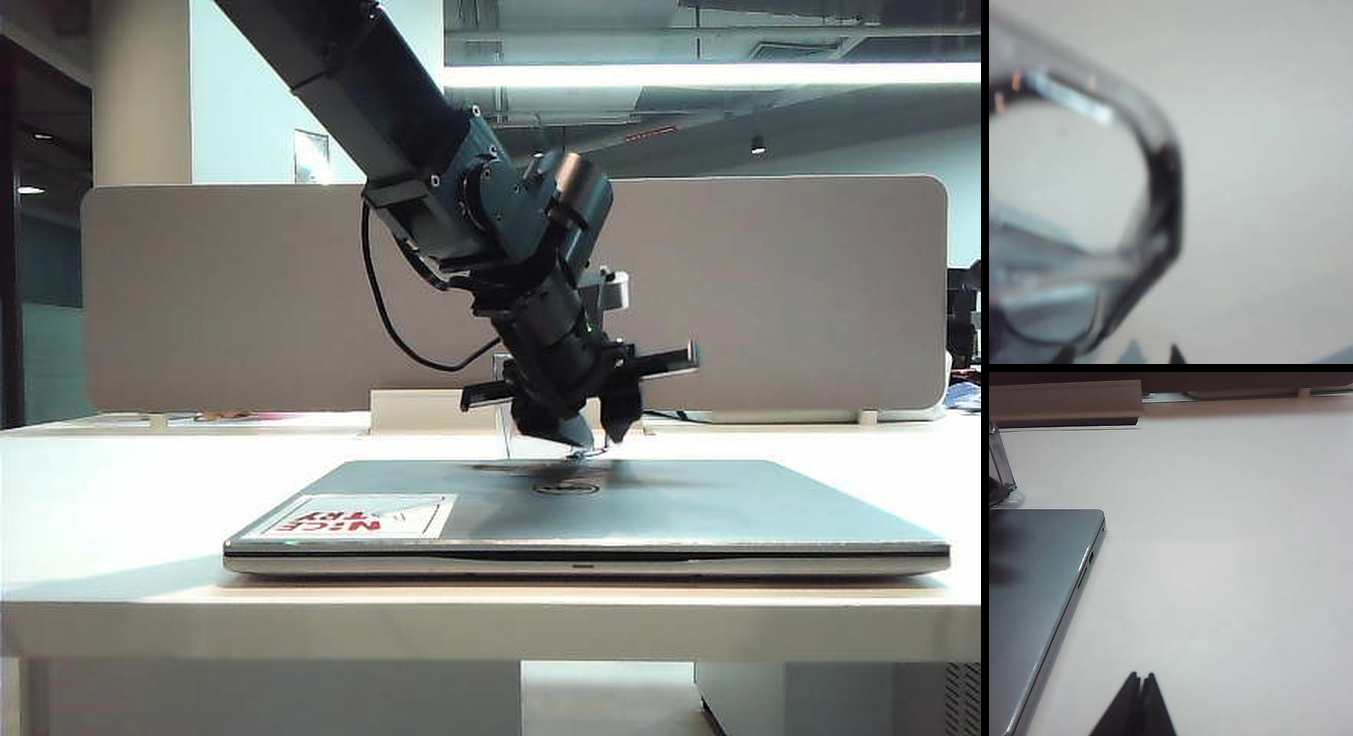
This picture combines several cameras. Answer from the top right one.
Question: Quick one: pixel x=1300, y=209 nearer the lens than pixel x=1204, y=24?
Answer: Yes.

Question: Quick one: pixel x=1048, y=79 nearer the lens than pixel x=1318, y=347?
Answer: No.

Question: Quick one: the cup at x=1055, y=174 nearer the lens than pixel x=1032, y=336?
Answer: No.

Question: Quick one: pixel x=1223, y=50 nearer the lens than pixel x=1217, y=322?
Answer: No.

Question: Judging from the image, how far is pixel x=1223, y=50 from the cup at x=1055, y=174? [inches]
Answer: 3.4 inches.

